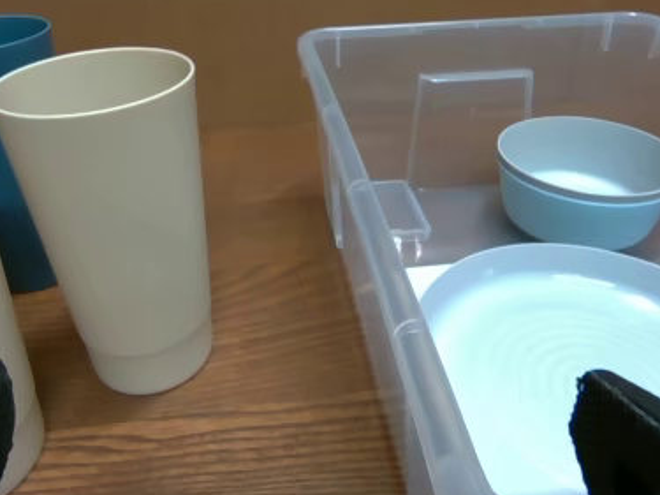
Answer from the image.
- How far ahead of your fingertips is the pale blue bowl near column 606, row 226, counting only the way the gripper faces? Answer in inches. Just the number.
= 10
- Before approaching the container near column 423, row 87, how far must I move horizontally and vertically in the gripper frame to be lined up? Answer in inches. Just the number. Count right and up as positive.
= [+4, -2]
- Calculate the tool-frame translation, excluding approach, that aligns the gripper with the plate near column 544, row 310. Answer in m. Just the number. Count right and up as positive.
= [+0.14, -0.13]
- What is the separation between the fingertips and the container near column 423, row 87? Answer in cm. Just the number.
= 38
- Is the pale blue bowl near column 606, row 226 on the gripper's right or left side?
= right
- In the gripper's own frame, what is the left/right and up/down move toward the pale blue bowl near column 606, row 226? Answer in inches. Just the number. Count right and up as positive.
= [+8, -4]
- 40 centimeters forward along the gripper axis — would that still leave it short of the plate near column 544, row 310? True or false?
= False
